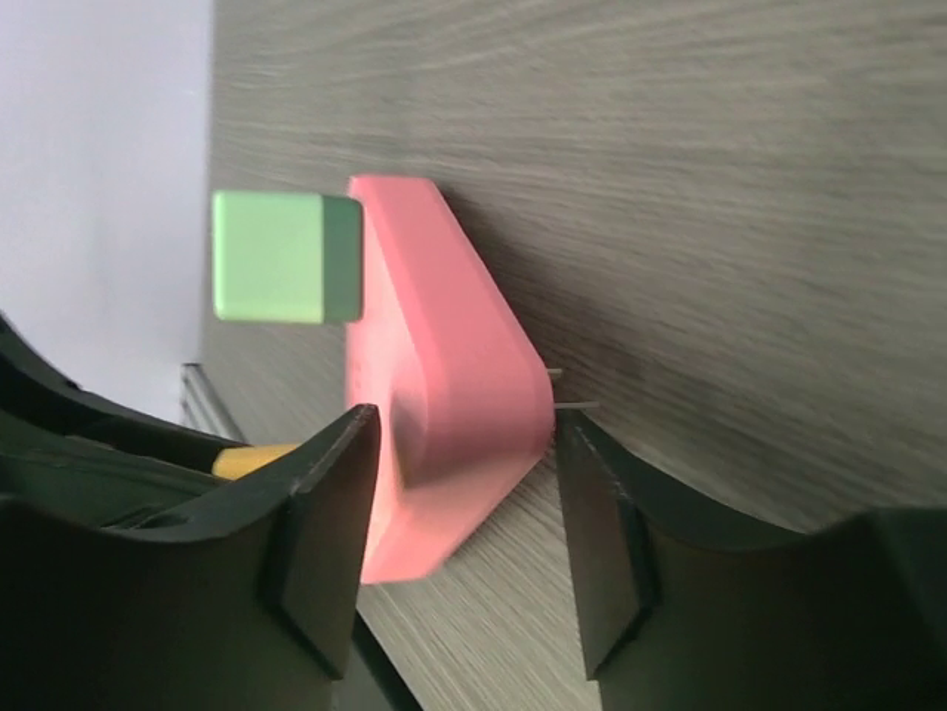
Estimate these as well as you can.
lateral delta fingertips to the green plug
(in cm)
left: 5.6
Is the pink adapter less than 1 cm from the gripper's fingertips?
no
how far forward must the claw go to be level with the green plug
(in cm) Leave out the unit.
5.9
